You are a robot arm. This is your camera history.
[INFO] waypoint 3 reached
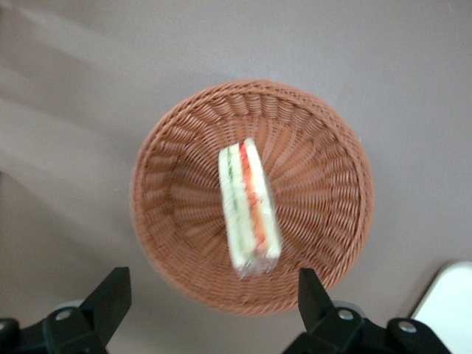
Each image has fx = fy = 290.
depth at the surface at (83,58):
37.7cm
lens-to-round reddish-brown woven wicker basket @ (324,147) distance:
35.7cm
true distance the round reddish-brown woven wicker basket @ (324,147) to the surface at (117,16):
31.4cm
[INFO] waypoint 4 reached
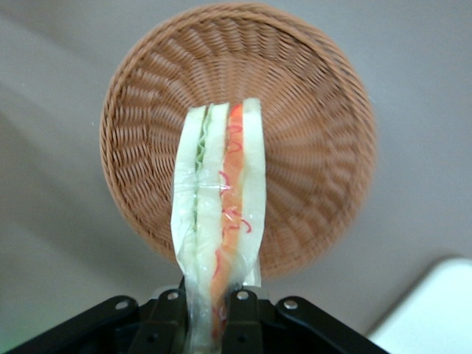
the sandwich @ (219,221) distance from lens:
15.2cm
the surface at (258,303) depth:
11.9cm
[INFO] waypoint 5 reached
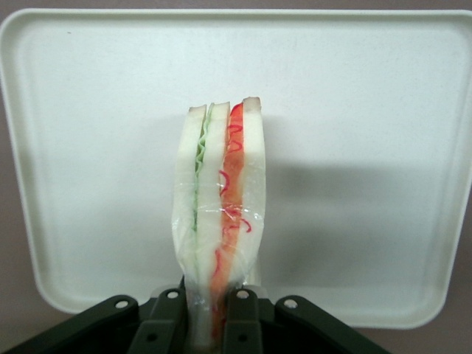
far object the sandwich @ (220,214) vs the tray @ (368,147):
The tray
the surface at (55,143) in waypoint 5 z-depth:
24.8cm
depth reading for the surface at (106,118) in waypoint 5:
24.1cm
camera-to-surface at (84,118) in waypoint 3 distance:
39.2cm
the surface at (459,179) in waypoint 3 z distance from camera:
37.7cm
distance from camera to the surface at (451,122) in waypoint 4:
31.4cm
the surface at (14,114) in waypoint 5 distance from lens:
24.3cm
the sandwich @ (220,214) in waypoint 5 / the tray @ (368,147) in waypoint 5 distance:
16.1cm
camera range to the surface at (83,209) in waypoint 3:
41.7cm
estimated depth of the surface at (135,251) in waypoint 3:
42.4cm
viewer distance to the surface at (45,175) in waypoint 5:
25.5cm
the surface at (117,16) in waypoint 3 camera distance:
36.6cm
